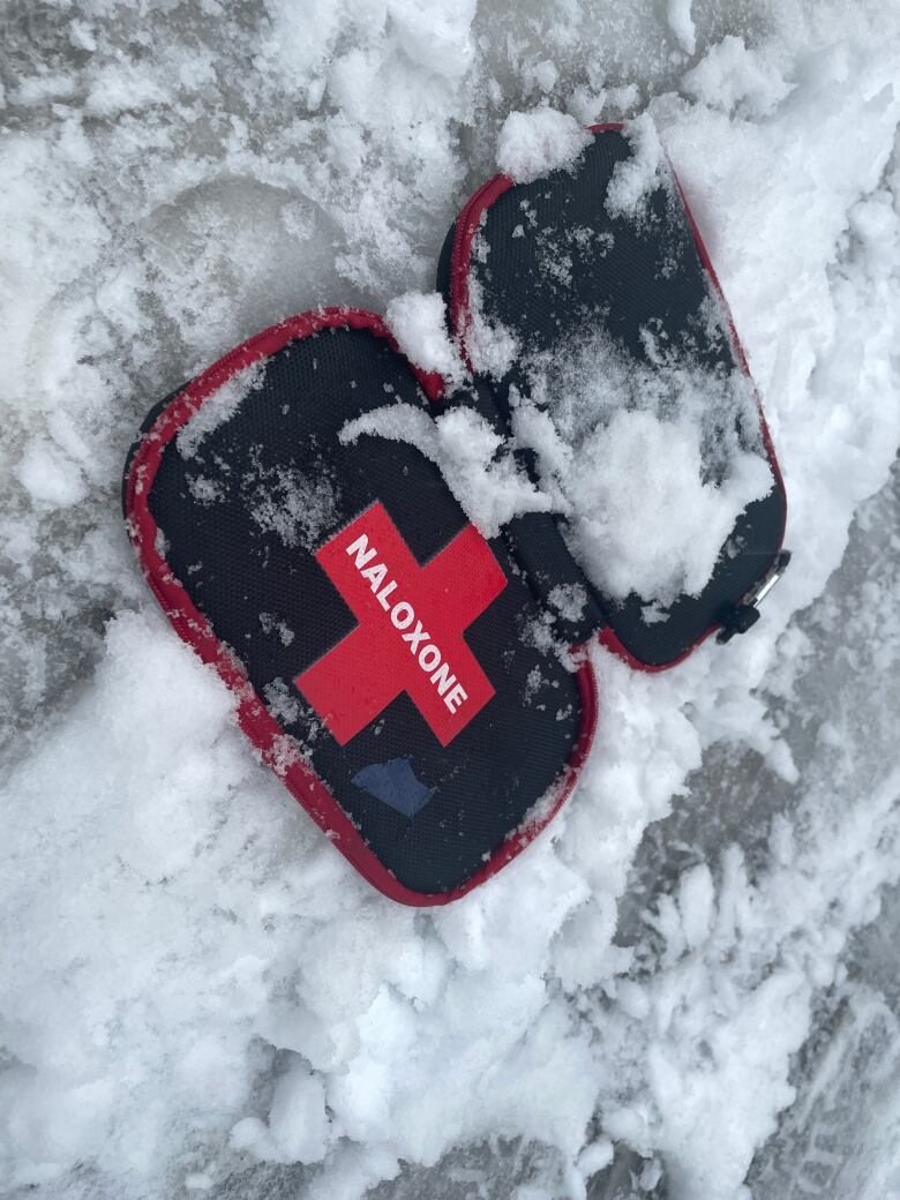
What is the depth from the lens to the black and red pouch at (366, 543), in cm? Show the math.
Opposite edges: (180, 641), (717, 275)
Physical size parallel to the image plane ~ 17.4 cm
Size in pixels = sqrt((717 - 180)**2 + (641 - 275)**2) = 650 px
Focal length ~ 1000 px
Distance from the camera = focal length * physical size / size in pixels = 1000 * 17.4 / 650 = 26.8 cm
